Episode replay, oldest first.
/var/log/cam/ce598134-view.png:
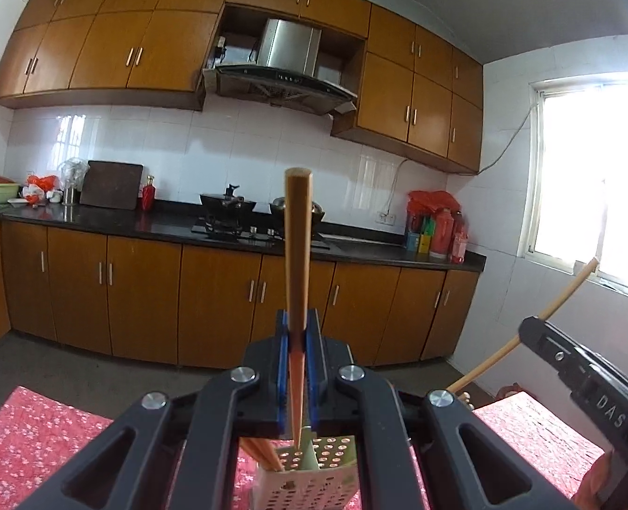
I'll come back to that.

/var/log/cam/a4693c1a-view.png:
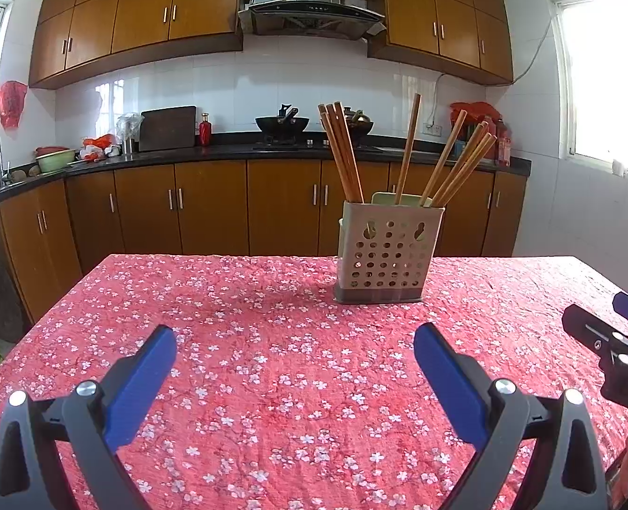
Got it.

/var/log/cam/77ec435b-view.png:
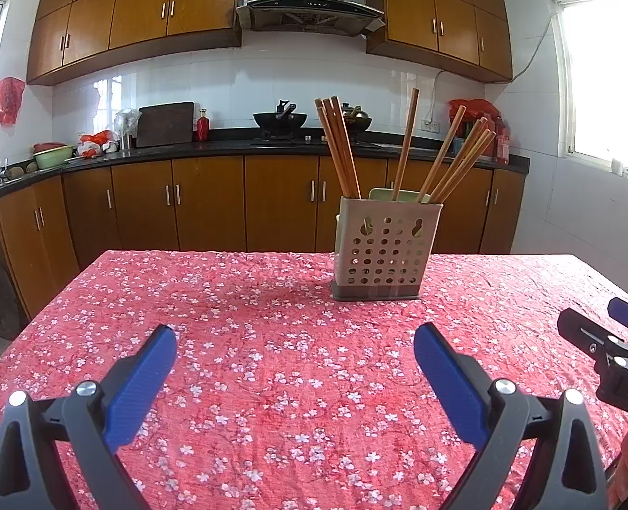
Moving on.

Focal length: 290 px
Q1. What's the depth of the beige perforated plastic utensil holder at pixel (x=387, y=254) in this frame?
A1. about 0.36 m

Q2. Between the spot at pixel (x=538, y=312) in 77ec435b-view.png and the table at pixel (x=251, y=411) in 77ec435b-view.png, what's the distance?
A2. about 0.44 m

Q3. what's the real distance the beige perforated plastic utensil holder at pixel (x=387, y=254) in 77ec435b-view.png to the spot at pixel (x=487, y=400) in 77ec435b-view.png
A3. about 0.30 m

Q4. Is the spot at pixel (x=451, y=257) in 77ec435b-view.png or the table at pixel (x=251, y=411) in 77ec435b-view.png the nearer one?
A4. the table at pixel (x=251, y=411) in 77ec435b-view.png

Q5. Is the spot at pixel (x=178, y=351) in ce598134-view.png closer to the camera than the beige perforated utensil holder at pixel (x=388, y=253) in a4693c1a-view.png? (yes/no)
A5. no

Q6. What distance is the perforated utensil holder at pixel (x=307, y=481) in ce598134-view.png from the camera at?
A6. about 0.23 m

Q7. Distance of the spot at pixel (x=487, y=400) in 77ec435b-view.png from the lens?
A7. about 0.06 m

